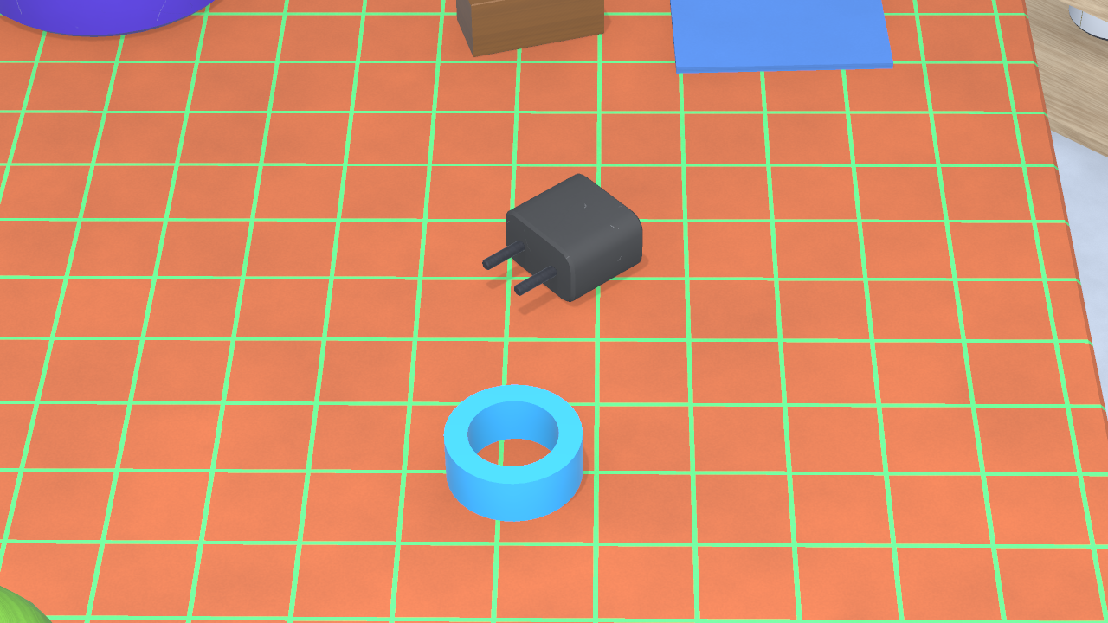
From the viewpoint of this photo, the spot at (569,133) is 105 centimeters away.
The direct distance between the plug @ (570,239) and the spot at (86,7) works out to 26 centimeters.
The z-distance from the camera to the plug @ (570,239) is 96 centimeters.
A straight line from the spot at (750,68) to the spot at (460,407) would be 25 centimeters long.
Seen from the camera, the spot at (750,68) lies further off than the spot at (460,407) by about 17 centimeters.
The spot at (750,138) is at a depth of 105 centimeters.
From the viewpoint of this photo, the spot at (820,281) is 98 centimeters away.
